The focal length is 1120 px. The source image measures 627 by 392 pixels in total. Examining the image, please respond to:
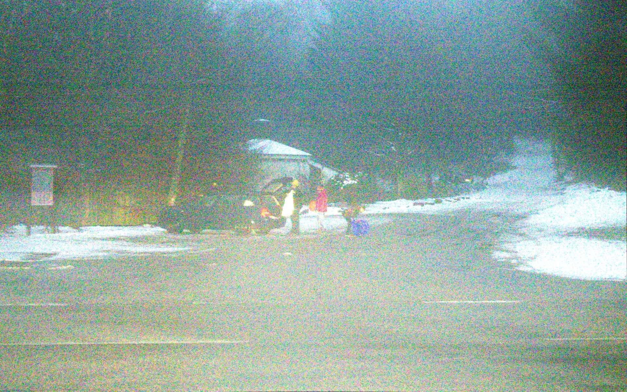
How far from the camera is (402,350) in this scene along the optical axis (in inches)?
407

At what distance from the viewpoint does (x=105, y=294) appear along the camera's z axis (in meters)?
15.7

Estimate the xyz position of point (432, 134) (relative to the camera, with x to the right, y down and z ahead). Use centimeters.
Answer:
(743, -351, 6872)

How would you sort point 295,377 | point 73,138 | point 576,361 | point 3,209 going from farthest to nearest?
point 73,138 → point 3,209 → point 576,361 → point 295,377

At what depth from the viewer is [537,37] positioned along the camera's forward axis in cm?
3829

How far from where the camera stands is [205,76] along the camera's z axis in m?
41.3

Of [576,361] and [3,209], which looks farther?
[3,209]

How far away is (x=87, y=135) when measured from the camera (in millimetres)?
37556

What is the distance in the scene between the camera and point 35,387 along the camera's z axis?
8563 millimetres

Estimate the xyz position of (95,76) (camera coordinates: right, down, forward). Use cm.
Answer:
(-664, -352, 3435)

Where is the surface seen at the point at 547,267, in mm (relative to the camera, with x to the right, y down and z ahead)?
(5023, 1584, 23844)

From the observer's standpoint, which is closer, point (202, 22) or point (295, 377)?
point (295, 377)

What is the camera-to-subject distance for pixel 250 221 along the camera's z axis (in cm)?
3636

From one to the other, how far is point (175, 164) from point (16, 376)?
110ft

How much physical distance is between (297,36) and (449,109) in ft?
79.1

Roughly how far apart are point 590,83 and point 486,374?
30354mm

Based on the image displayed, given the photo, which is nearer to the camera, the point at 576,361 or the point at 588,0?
the point at 576,361

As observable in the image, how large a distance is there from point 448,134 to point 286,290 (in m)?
51.1

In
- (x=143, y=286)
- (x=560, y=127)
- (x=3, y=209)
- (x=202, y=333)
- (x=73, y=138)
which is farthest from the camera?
(x=560, y=127)

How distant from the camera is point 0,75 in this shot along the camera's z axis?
1652 inches

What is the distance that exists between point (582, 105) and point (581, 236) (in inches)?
261

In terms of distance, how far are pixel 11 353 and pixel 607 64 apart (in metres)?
27.4

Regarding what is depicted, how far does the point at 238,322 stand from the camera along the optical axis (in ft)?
41.4
